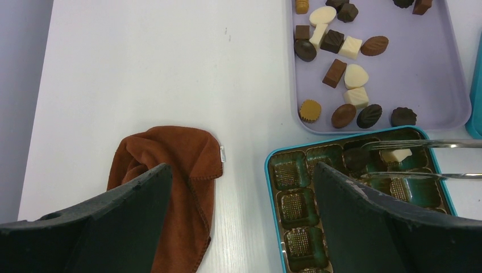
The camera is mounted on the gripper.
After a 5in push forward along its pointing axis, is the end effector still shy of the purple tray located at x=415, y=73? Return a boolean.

True

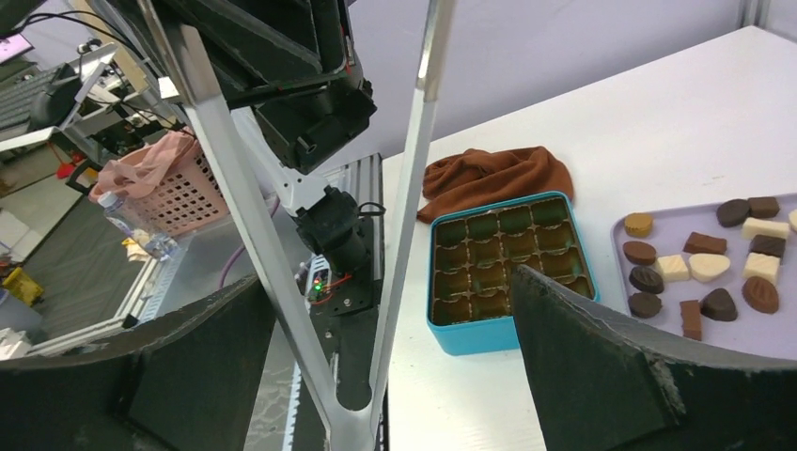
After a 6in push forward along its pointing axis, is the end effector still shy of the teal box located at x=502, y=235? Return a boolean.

True

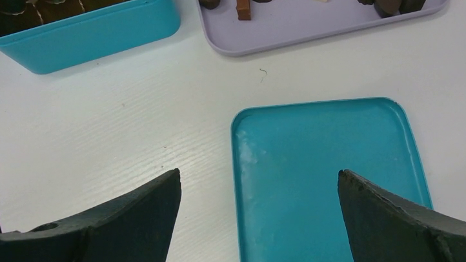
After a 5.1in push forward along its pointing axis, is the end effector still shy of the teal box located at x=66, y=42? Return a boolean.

True

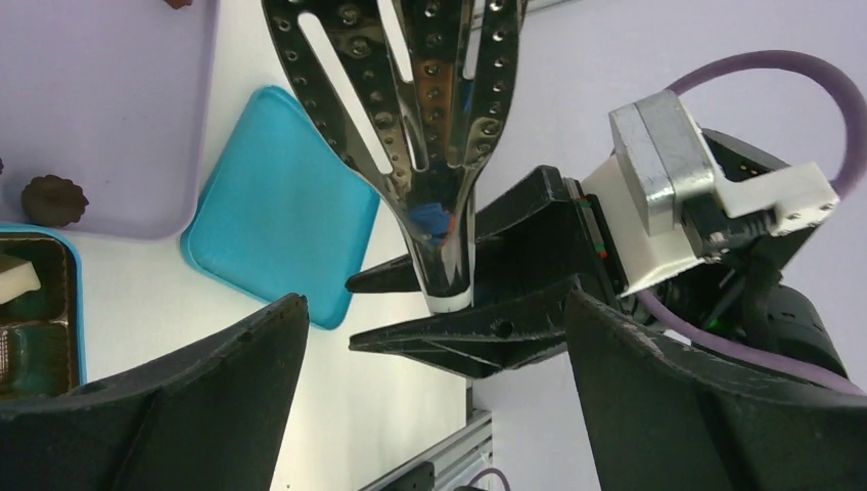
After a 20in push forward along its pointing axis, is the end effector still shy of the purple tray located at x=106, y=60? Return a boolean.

False

